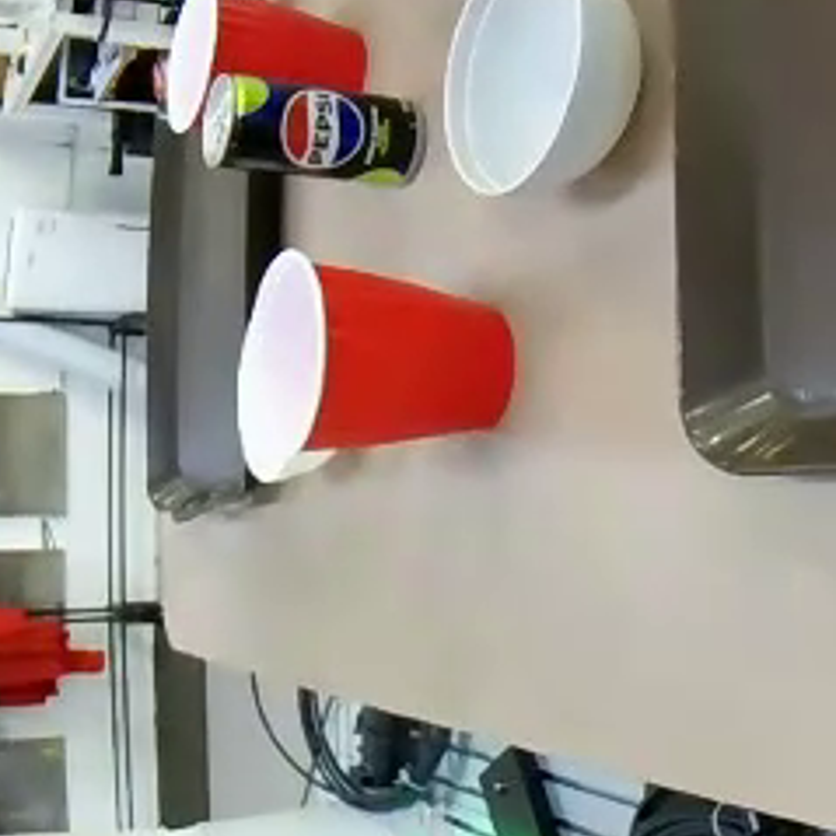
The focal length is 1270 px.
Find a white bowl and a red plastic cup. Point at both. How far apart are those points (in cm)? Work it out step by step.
White bowl: at (515, 75), depth ≈ 55.4 cm
Red plastic cup: at (358, 358), depth ≈ 54.4 cm
Difference in the image plane ≈ 15.2 cm
Depth difference = 55.4 − 54.4 = 1.0 cm
Distance = √(difference in the image plane² + depth difference²) = √(15.2² + 1.0²) = 15.2 cm
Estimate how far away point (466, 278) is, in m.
0.640
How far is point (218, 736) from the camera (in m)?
4.201
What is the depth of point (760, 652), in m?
0.460
